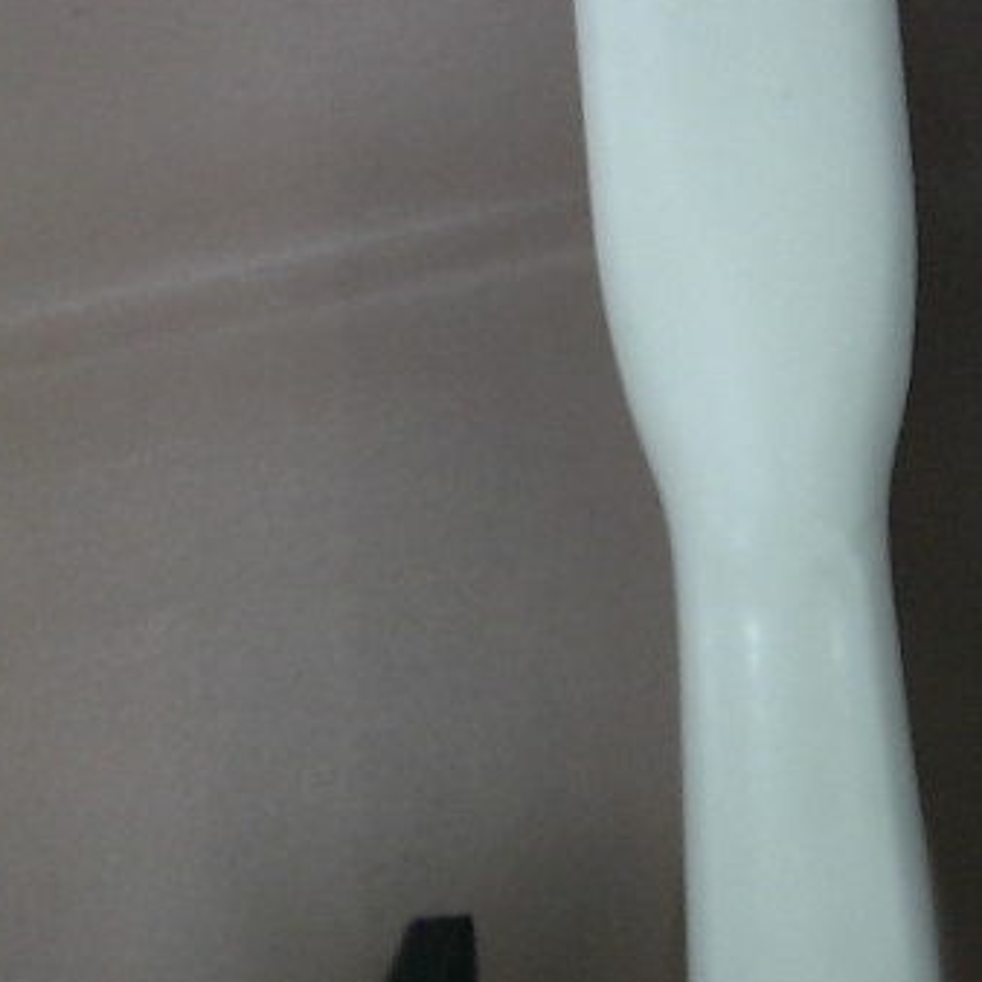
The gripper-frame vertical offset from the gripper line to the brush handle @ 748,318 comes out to 78 millimetres up.
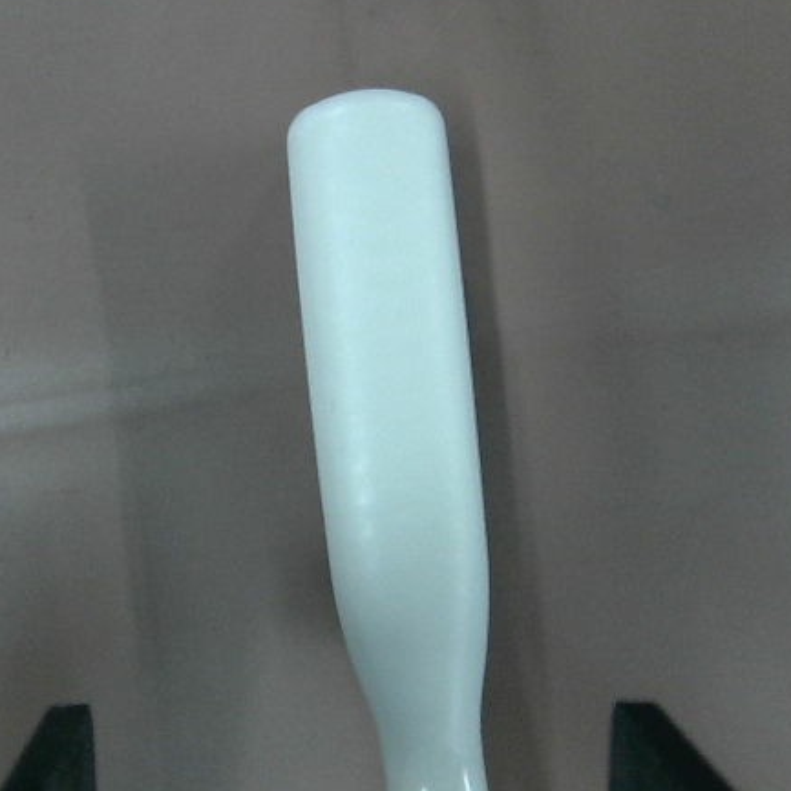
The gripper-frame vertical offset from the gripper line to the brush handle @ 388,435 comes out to 49 millimetres up.
